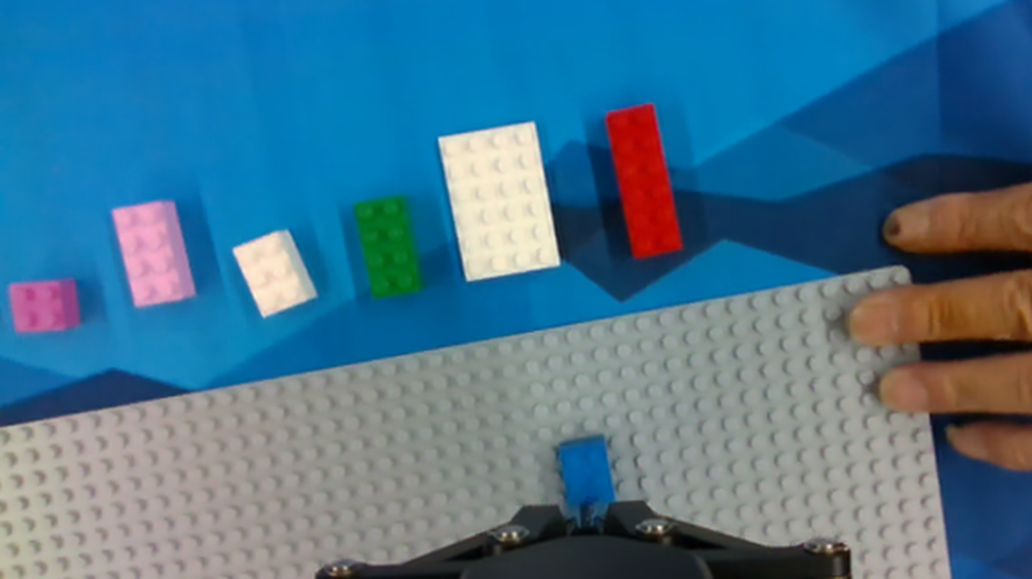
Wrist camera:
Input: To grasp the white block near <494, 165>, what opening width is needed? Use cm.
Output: 3
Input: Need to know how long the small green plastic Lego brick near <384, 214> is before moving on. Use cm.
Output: 3
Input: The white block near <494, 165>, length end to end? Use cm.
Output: 5
